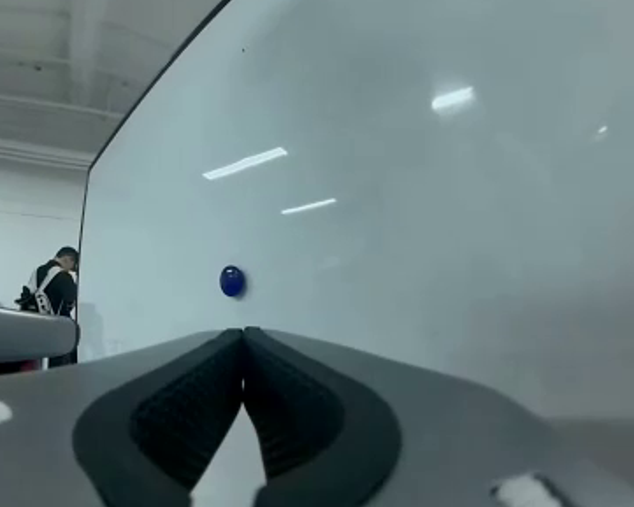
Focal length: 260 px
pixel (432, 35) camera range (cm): 15.1
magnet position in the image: (230, 283)
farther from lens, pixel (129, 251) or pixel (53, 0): pixel (53, 0)
